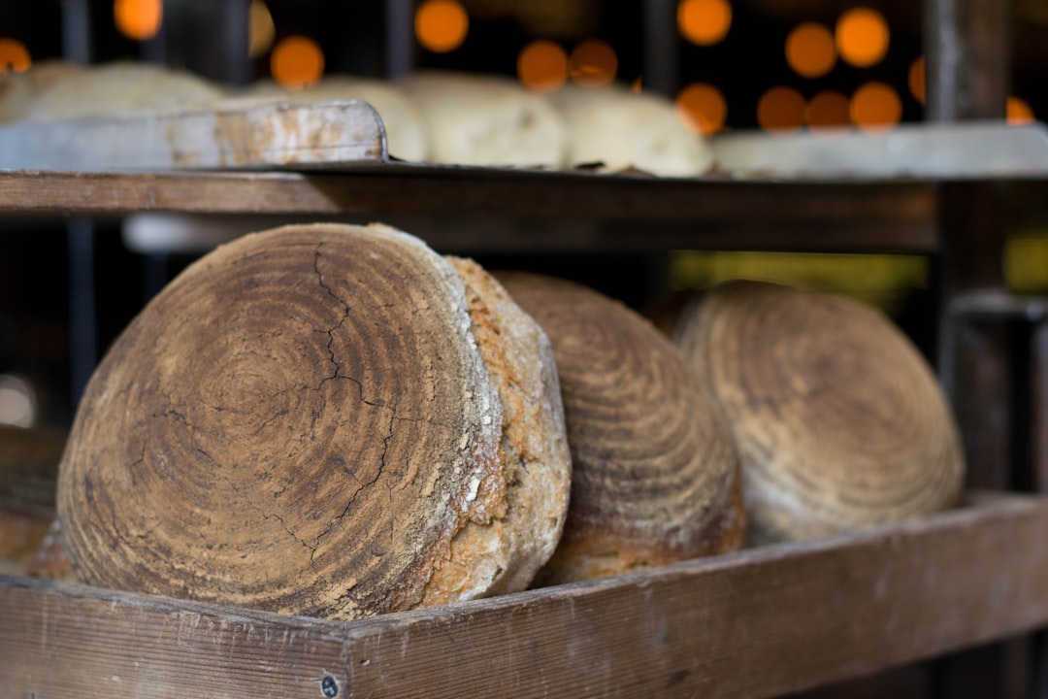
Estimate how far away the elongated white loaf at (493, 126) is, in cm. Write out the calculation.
Edges: (398, 82), (566, 162)
Physical span ~ 30.6 cm
Span in the image = sqrt((566 - 398)**2 + (162 - 82)**2) = 186 px
Focal length ~ 1430 px
Depth = focal length * physical span / span in the image = 1430 * 30.6 / 186 = 235.3 cm
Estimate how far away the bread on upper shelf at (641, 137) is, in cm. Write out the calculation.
Edges: (550, 93), (713, 163)
Physical span ~ 31.2 cm
Span in the image = sqrt((713 - 550)**2 + (163 - 93)**2) = 177 px
Depth = focal length * physical span / span in the image = 1430 * 31.2 / 177 = 252.1 cm
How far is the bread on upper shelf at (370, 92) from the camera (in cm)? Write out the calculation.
Edges: (245, 90), (428, 153)
Physical span ~ 29.5 cm
Span in the image = sqrt((428 - 245)**2 + (153 - 90)**2) = 194 px
Depth = focal length * physical span / span in the image = 1430 * 29.5 / 194 = 217.4 cm
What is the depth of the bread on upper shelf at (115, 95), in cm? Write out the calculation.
Edges: (29, 109), (225, 94)
Physical span ~ 30.8 cm
Span in the image = sqrt((225 - 29)**2 + (109 - 94)**2) = 197 px
Depth = focal length * physical span / span in the image = 1430 * 30.8 / 197 = 223.6 cm
